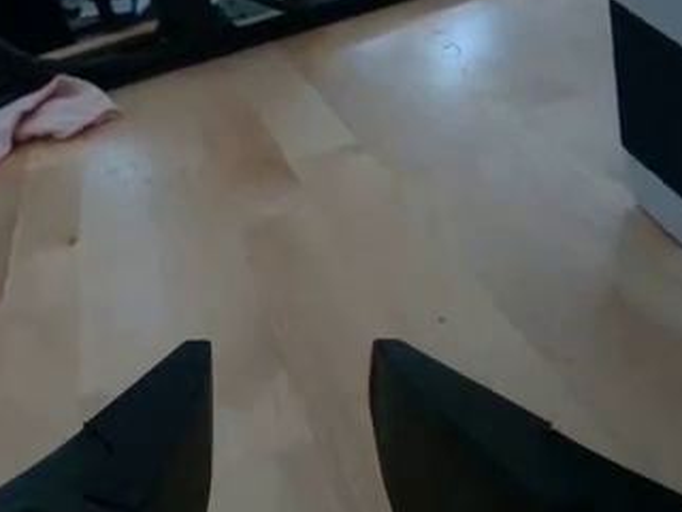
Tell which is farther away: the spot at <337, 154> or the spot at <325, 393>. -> The spot at <337, 154> is farther.
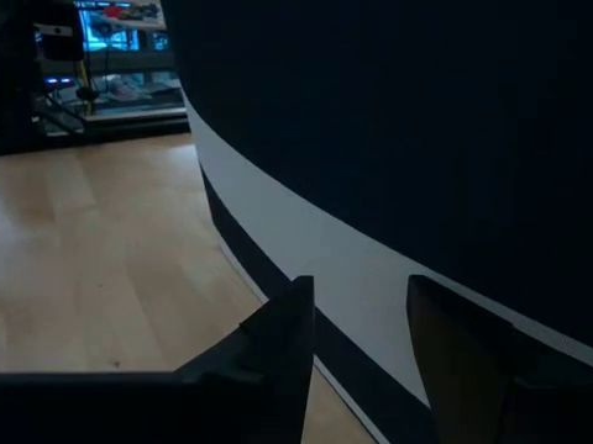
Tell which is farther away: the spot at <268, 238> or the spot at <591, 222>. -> The spot at <268, 238> is farther.
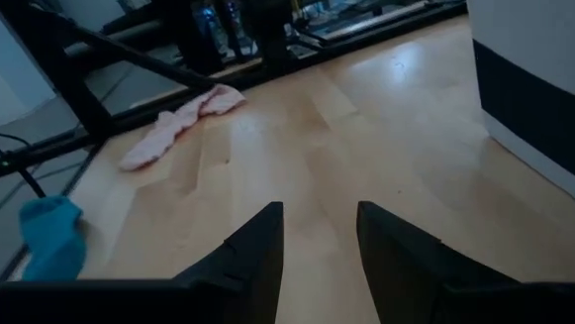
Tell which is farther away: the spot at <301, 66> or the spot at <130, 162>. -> The spot at <301, 66> is farther.
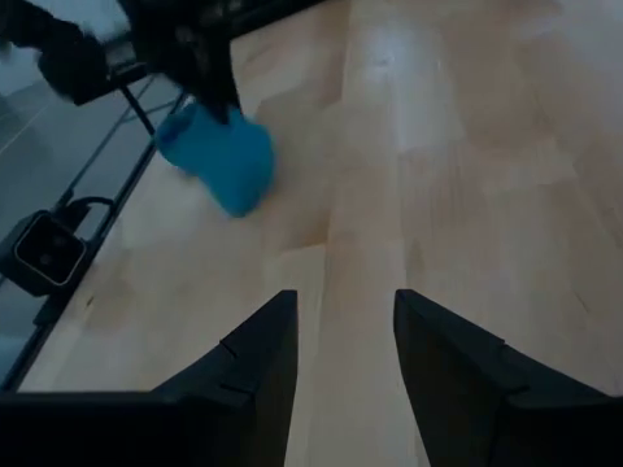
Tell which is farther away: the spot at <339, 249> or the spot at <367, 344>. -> The spot at <339, 249> is farther.
